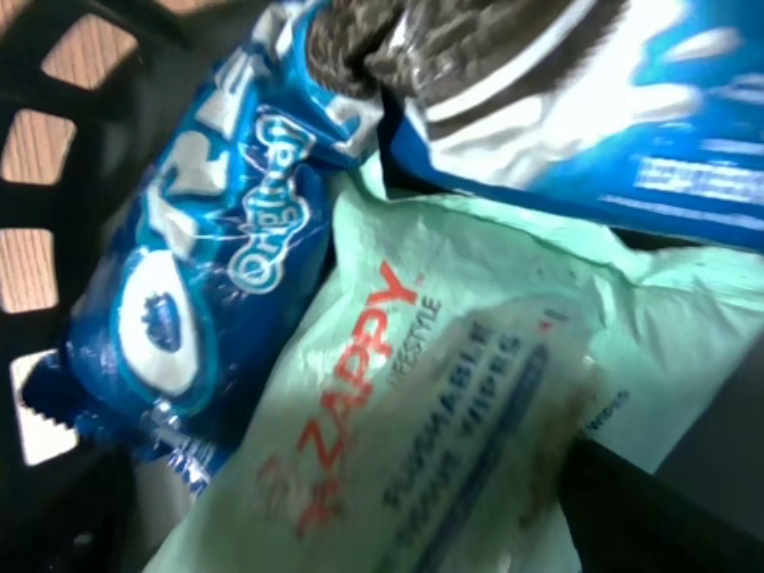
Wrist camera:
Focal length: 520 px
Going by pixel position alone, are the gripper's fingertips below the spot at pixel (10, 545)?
no
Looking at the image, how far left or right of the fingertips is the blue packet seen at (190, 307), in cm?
2.6 to the left
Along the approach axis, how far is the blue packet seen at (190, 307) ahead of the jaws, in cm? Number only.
1.0
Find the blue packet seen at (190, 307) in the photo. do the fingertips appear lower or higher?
lower
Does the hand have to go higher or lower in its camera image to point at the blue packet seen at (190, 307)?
up
